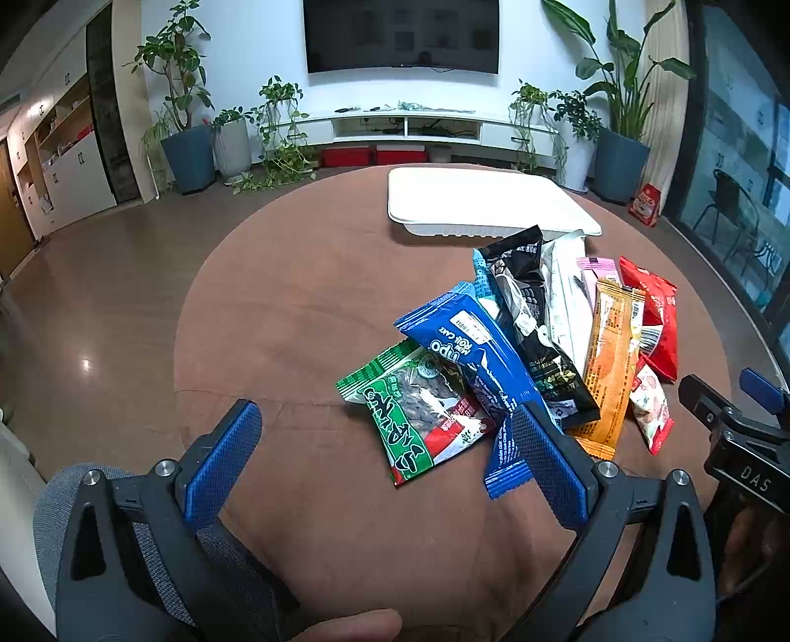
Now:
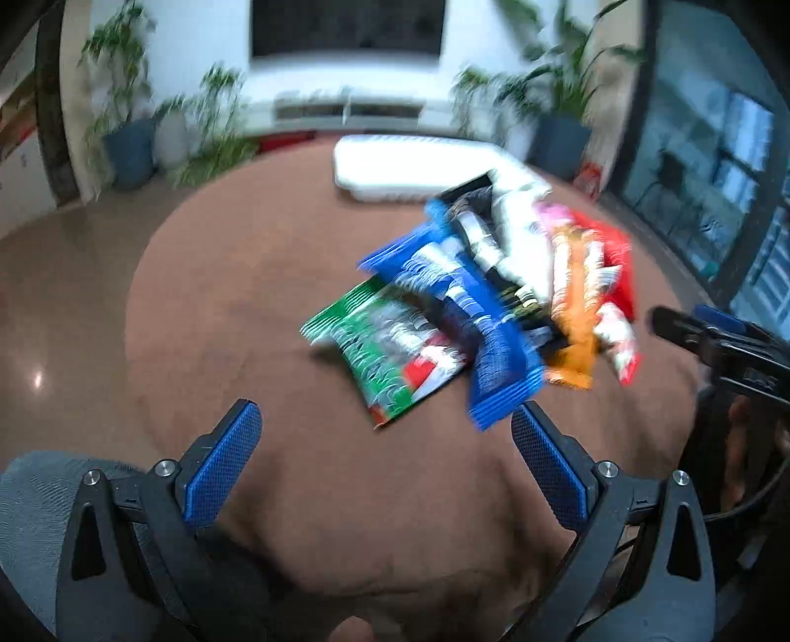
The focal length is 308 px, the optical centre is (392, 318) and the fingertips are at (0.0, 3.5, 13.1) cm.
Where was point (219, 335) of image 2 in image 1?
[260, 376]
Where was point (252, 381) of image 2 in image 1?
[287, 429]
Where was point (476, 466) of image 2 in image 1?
[483, 528]
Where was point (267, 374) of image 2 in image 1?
[301, 424]
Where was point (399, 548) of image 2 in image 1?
[395, 593]
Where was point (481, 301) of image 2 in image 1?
[513, 371]
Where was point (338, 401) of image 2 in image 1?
[364, 457]
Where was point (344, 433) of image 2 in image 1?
[364, 487]
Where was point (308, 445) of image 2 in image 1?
[331, 494]
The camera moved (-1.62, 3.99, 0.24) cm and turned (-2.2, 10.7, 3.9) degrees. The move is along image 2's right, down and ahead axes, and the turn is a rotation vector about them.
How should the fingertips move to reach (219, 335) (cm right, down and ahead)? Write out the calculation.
Match in image 1: (260, 376)
Lens distortion: too large to triangulate
Depth by eye ≈ 23.8 cm
Right of the camera ≈ -15.1 cm
Down from the camera ≈ 1.4 cm
Offset = (right, down, depth) - fingertips = (-15.1, 1.4, 23.8) - (0.0, 3.5, 13.1) = (-15.1, -2.1, 10.7) cm
Would the fingertips close on that exact spot? no
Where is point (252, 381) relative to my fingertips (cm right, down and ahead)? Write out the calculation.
Match in image 1: (287, 429)
Lens distortion: too large to triangulate
Depth by eye ≈ 21.1 cm
Right of the camera ≈ -10.5 cm
Down from the camera ≈ 4.8 cm
Offset = (right, down, depth) - fingertips = (-10.5, 4.8, 21.1) - (0.0, 3.5, 13.1) = (-10.5, 1.3, 8.0) cm
Would the fingertips close on that exact spot? no
